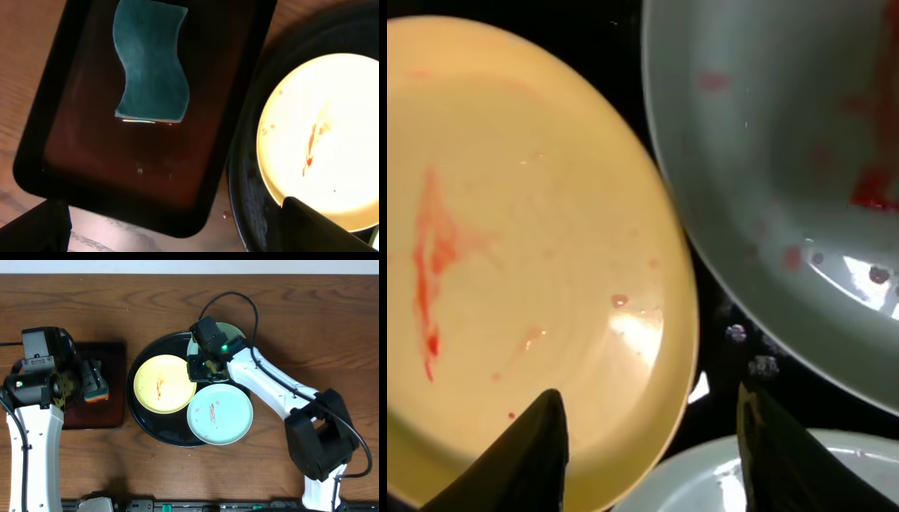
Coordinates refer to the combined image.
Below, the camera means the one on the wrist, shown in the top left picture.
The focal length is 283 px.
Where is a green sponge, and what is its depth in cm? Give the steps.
Pixel: (148, 59)
Edges: (150, 0), (152, 122)
Apparent size = sqrt((152 - 150)^2 + (122 - 0)^2) = 122 px
True size: about 11.7 cm
Depth = focal length * true size / apparent size = 283 * 11.7 / 122 = 27.1 cm
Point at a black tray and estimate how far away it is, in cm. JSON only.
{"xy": [250, 188], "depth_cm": 30.3}
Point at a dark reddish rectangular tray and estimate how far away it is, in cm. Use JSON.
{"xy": [69, 94], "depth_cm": 29.4}
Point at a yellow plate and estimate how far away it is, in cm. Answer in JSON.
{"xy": [342, 137], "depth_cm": 31.0}
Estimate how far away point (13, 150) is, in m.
0.292
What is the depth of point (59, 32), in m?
0.263
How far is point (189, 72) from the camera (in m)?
0.301
